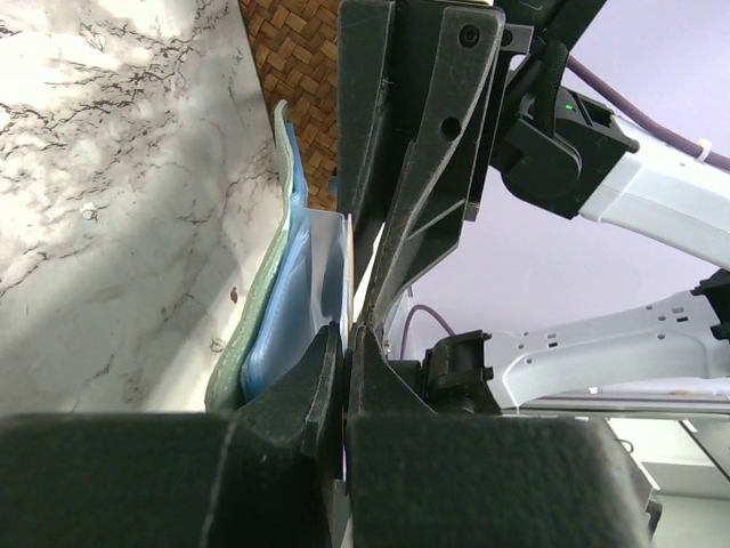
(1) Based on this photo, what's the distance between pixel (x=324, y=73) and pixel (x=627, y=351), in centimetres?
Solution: ~33.5 cm
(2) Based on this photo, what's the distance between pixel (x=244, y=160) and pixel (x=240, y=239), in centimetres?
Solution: ~5.1 cm
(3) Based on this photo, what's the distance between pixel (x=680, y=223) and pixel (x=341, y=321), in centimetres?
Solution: ~26.0 cm
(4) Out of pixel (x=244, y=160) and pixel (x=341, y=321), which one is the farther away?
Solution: That would be pixel (x=244, y=160).
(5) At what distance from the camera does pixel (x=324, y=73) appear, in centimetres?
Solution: Close to 29.0 cm.
